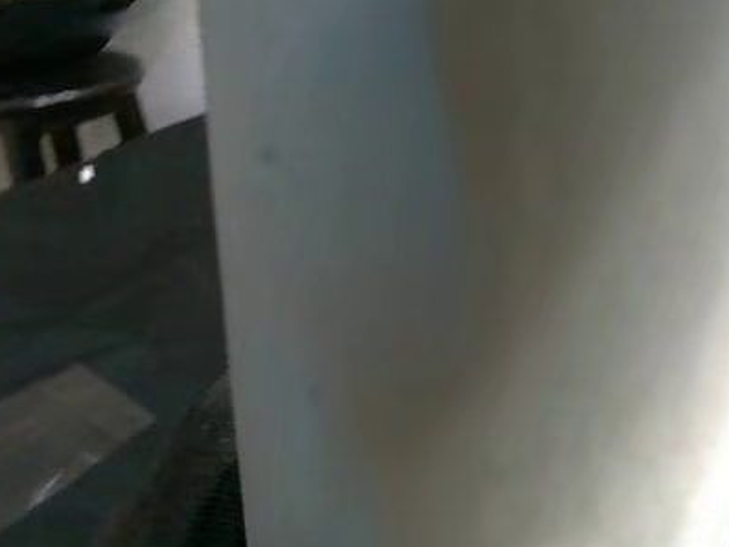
lens-to-point (4, 470) distance = 28.1cm
point (6, 26) minus point (37, 529) depth = 58.0cm
point (459, 133) depth = 4.5cm
point (137, 85) depth value = 95.2cm
deeper object, point (138, 306) vs point (648, 520) = point (138, 306)
